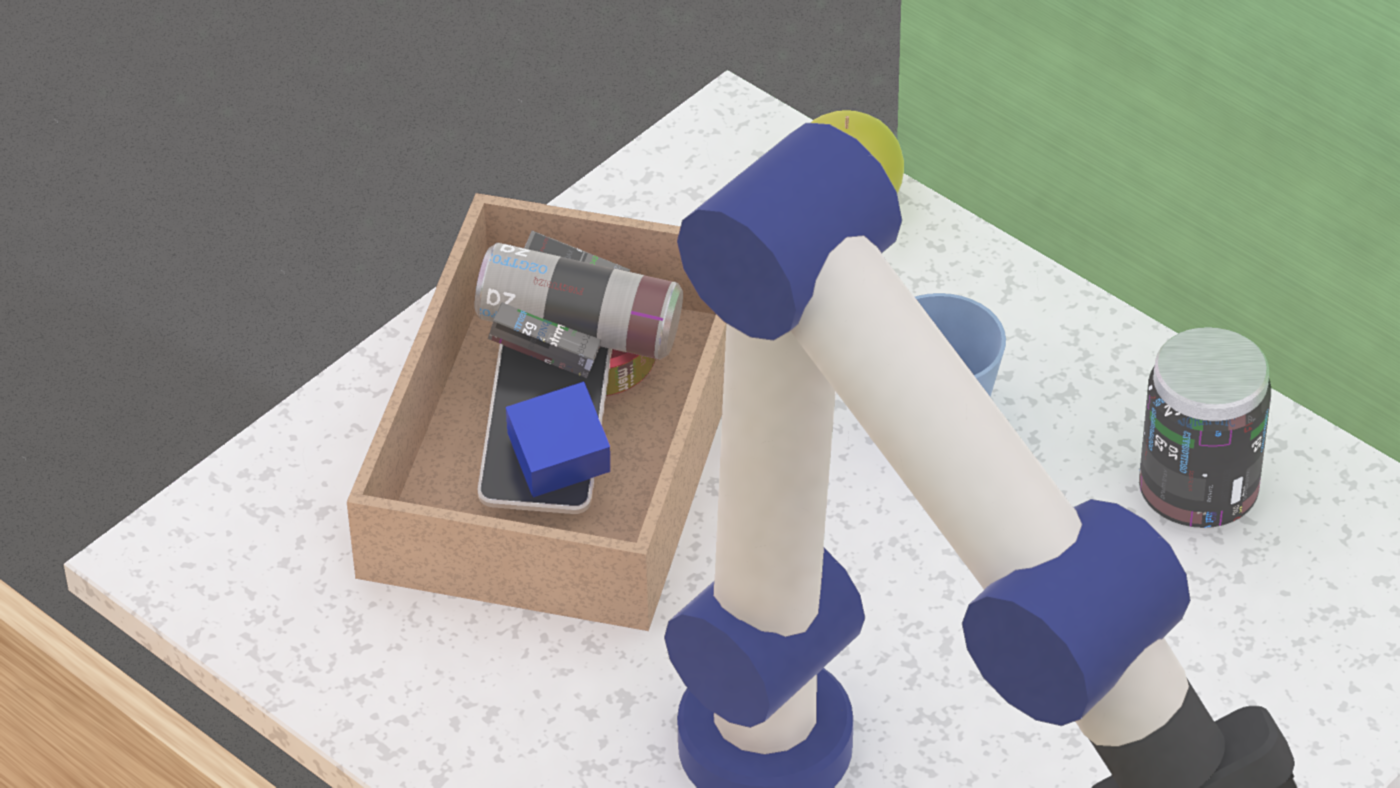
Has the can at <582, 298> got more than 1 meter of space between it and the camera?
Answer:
Yes
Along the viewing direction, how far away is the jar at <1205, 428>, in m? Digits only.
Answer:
2.56
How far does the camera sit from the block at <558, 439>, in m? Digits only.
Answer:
2.61
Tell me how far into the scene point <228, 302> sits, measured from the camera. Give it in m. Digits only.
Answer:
4.13
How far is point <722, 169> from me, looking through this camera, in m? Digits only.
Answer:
2.89
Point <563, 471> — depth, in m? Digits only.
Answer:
2.61
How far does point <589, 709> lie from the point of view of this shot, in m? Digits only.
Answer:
2.54
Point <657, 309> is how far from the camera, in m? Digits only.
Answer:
2.66
